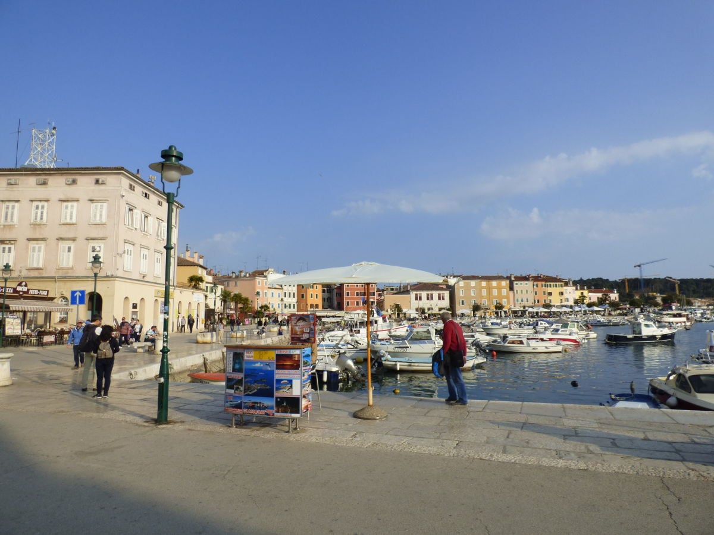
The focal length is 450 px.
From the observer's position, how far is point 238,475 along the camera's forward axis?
523 cm

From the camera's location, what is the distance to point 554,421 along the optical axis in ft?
24.8

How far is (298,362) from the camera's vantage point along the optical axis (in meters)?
7.26

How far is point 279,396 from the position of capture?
24.0ft

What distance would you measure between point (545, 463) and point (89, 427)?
712 centimetres

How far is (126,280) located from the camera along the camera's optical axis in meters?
37.1

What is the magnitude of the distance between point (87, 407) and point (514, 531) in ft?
29.1

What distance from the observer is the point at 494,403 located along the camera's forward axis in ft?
30.3

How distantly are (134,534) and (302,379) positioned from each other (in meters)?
3.63

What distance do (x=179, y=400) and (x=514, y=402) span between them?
7221 millimetres

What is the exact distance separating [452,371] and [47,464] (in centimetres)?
688

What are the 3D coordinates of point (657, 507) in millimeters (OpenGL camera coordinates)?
(2781, -2226, -4195)

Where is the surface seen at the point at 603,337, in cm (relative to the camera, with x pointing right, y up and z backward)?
(3328, -951, -6122)

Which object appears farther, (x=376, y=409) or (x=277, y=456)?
(x=376, y=409)

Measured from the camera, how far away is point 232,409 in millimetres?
7547

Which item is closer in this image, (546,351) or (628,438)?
(628,438)

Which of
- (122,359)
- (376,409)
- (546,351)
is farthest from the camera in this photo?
(546,351)

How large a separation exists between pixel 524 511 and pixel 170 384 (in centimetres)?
1060

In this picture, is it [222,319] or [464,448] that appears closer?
[464,448]

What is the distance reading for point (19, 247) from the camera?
37.2 m

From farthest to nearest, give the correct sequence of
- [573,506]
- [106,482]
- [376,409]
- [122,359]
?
[122,359] > [376,409] > [106,482] > [573,506]

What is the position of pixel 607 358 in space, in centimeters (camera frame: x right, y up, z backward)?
(2030, -741, -3681)

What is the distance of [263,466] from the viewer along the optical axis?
556cm
